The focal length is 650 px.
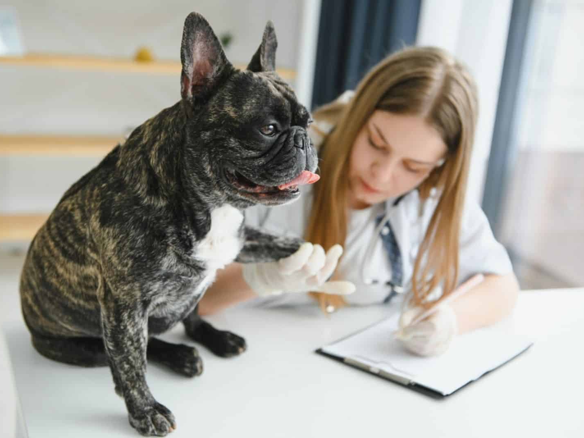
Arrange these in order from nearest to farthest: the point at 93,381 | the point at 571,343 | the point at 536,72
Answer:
the point at 93,381, the point at 571,343, the point at 536,72

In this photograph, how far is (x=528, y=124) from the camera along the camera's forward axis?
8.56 feet

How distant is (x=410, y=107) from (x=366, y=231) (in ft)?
1.02

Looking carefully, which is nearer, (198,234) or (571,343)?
(198,234)

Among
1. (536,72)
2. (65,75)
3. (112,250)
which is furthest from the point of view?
(65,75)

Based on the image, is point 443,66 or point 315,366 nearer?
point 315,366

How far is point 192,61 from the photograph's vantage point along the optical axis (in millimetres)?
757

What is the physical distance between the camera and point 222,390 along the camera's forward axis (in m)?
1.00

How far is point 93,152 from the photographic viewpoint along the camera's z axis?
110 inches

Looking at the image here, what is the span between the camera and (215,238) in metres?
0.88

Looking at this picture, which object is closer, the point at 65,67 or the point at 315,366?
the point at 315,366

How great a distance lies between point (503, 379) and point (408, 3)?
174 centimetres

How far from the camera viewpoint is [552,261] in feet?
9.11

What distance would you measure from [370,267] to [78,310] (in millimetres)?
685

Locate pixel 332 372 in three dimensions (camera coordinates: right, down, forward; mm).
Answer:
(67, 253, 1079)

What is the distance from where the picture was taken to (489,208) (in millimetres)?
2773

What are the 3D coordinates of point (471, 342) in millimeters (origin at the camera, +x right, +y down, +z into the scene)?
(336, 231, 1224)

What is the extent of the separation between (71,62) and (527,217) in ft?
6.60

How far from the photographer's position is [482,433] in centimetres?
94

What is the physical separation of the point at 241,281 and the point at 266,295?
0.11 meters

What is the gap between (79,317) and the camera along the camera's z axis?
0.95m

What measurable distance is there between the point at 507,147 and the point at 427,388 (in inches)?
72.0

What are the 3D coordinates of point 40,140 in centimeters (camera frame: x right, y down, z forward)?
(-112, -35, 290)
